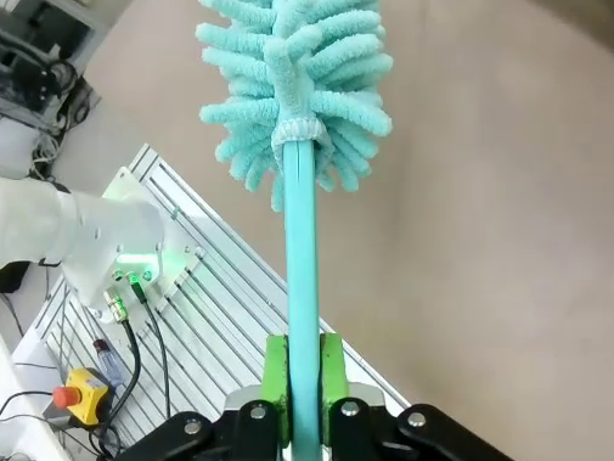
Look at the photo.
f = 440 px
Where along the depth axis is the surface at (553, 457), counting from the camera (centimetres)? 32.2 centimetres
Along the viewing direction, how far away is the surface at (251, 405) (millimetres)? 106 millimetres
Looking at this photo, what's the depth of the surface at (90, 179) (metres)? 2.030 metres
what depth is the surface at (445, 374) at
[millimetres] 381 millimetres
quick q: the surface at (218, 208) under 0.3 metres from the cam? nope
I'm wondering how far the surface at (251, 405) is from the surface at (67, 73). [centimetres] 252.4 centimetres
